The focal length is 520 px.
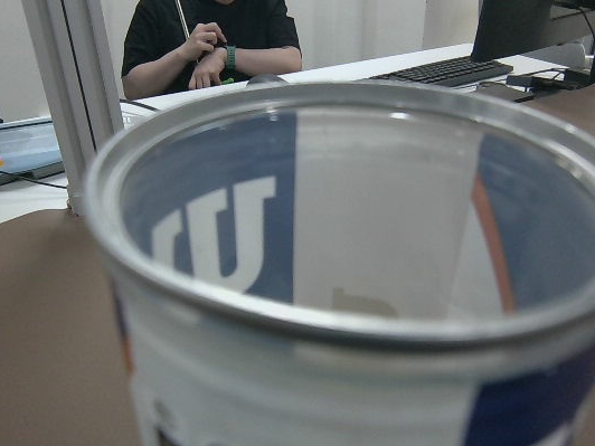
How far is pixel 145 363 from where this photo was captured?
94 millimetres

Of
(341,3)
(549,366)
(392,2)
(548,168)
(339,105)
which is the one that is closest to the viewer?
(549,366)

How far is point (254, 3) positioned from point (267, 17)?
55 mm

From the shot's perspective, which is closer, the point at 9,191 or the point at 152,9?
the point at 9,191

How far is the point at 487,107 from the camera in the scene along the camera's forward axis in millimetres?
154

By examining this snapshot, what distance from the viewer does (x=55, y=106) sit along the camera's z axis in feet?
1.499

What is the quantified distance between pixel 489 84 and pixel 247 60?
67.4 cm

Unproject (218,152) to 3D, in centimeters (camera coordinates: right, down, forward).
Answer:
(-2.4, -2.1, 15.6)

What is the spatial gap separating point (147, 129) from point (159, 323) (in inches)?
2.78

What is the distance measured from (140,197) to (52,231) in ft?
1.343

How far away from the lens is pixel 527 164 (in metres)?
0.150

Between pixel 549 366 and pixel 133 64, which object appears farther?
pixel 133 64

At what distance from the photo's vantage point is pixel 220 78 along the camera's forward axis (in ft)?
4.772

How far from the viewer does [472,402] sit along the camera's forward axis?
3.37 inches

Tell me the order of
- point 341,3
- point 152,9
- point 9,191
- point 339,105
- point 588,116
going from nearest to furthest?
point 339,105 < point 588,116 < point 9,191 < point 152,9 < point 341,3

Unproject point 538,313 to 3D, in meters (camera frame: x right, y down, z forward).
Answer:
(0.041, 0.016, 0.091)

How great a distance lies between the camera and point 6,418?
31.2cm

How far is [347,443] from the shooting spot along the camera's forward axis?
0.280ft

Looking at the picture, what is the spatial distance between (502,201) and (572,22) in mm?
1016

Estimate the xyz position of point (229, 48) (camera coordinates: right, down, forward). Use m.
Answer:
(-0.189, -0.488, 1.439)

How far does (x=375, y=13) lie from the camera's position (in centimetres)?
236.6

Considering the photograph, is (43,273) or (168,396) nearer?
(168,396)

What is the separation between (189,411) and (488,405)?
0.170 ft
